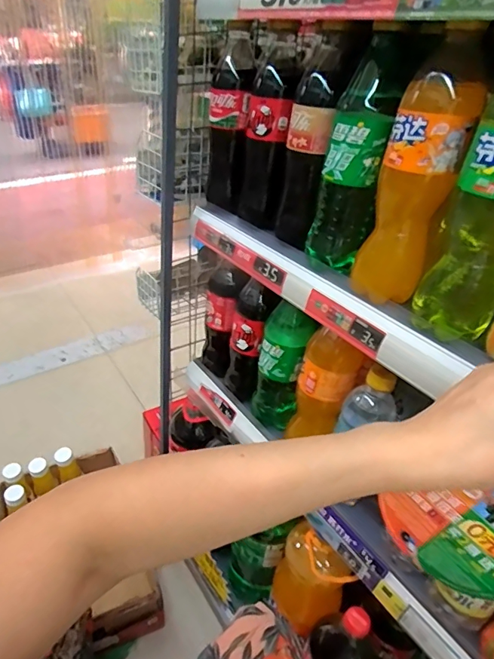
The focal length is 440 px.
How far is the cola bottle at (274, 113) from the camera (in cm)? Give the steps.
Edges: (287, 20), (251, 223)
True size ≈ 25.5 cm
Apparent size = √((287 − 251)² + (223 − 20)²) = 206 px
Distance from the camera = focal length × true size / apparent size = 440 × 25.5 / 206 = 54.5 cm
